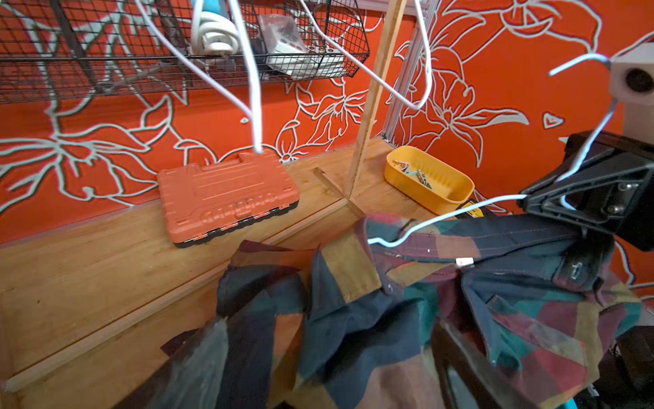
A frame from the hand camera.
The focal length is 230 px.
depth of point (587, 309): 24 cm
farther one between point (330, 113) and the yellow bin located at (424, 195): Point (330, 113)
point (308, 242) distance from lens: 51 cm
